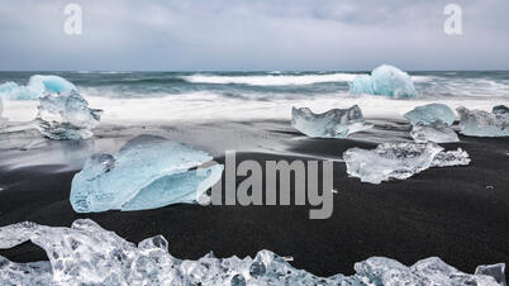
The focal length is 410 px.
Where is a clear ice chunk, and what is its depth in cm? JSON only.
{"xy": [143, 176], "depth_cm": 231.2}
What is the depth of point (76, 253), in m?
1.434
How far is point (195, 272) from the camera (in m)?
1.473
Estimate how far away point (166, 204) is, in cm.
218.2
